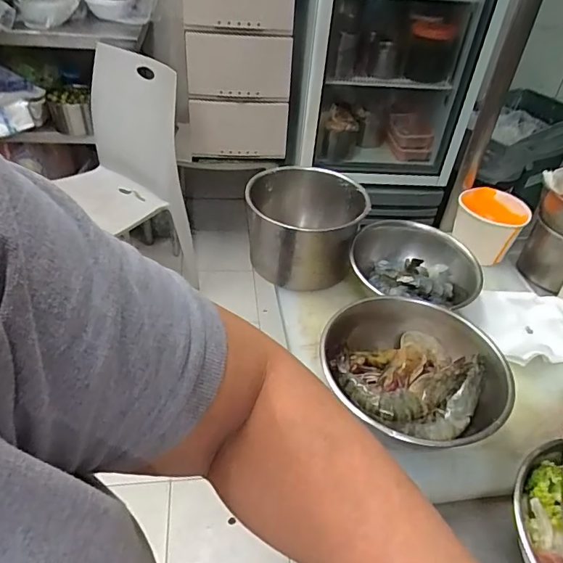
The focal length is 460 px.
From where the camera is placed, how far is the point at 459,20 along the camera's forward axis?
160.3 cm

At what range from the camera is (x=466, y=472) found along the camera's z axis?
1.401 feet

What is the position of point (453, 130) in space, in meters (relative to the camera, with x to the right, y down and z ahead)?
(0.656, -0.573, 1.766)

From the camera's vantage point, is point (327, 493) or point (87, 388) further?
point (327, 493)

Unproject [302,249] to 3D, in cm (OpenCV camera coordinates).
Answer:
(2.5, -3.8, 54.2)

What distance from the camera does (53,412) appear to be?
161mm

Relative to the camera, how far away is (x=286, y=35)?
1.443m

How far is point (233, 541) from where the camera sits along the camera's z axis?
3.840 ft

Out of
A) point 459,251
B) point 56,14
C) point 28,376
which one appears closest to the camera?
point 28,376

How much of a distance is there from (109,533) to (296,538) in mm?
115

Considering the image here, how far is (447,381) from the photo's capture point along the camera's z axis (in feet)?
1.390

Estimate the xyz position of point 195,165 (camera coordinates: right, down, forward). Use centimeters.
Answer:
(-32.3, -43.5, 174.3)

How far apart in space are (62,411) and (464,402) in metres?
0.365

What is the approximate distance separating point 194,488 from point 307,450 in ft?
3.674

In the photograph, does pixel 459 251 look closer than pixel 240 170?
Yes

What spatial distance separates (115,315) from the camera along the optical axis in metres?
0.177

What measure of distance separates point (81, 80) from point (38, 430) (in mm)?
1648

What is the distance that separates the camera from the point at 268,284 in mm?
583

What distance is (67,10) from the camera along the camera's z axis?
131.6 centimetres

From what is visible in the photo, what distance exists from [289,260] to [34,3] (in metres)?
1.255

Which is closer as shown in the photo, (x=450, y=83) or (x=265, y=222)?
(x=265, y=222)

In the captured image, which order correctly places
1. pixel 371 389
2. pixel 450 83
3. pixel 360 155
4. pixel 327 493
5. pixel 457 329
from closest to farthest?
pixel 327 493
pixel 371 389
pixel 457 329
pixel 450 83
pixel 360 155

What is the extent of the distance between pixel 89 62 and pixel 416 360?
1.441 metres
